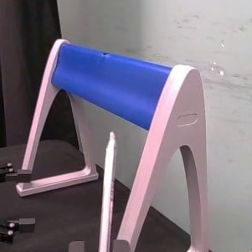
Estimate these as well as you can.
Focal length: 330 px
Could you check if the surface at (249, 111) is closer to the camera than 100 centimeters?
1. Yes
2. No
1.
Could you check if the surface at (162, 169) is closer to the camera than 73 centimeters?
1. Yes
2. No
1.
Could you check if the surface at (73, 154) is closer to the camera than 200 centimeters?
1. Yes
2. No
1.
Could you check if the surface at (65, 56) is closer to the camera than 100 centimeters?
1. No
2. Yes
2.
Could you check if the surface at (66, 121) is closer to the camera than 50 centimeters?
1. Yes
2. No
2.
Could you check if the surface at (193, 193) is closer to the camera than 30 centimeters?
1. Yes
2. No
2.
